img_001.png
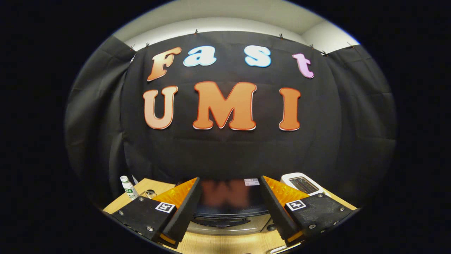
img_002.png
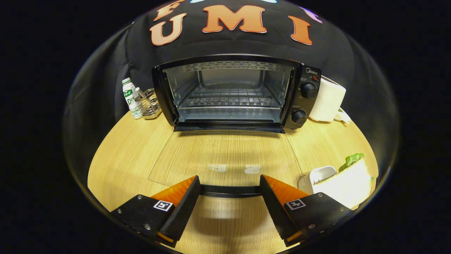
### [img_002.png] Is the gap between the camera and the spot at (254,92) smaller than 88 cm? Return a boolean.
true

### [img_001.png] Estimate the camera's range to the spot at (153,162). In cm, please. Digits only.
68.4

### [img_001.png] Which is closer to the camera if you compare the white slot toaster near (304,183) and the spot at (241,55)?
white slot toaster near (304,183)

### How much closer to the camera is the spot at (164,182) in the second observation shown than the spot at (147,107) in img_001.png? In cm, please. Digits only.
47.6

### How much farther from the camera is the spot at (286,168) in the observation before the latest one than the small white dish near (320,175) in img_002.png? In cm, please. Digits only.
51.4

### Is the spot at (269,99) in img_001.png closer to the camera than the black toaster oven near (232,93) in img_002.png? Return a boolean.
false

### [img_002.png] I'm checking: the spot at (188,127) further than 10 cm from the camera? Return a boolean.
true

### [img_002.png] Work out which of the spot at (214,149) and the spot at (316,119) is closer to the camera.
spot at (214,149)

